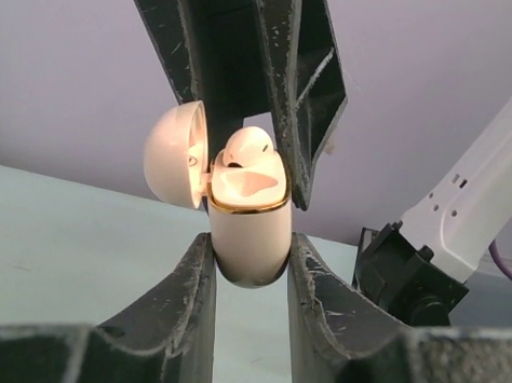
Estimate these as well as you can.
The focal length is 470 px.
the earbud at x=250, y=144 aperture needed = 1.5 cm
the earbud at x=250, y=144 range from camera = 12.9 cm
the earbud at x=250, y=144 to the cream case at x=240, y=180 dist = 1.2 cm
